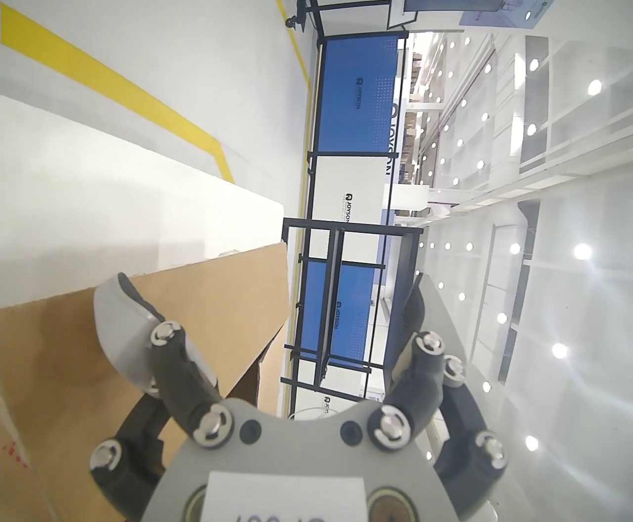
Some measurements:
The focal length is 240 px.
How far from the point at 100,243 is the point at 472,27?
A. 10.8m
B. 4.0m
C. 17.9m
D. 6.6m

B

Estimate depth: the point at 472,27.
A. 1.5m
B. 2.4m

B

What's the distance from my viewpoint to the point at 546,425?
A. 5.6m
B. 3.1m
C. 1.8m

B

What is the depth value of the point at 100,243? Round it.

0.2m

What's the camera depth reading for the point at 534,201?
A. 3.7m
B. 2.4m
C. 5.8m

A

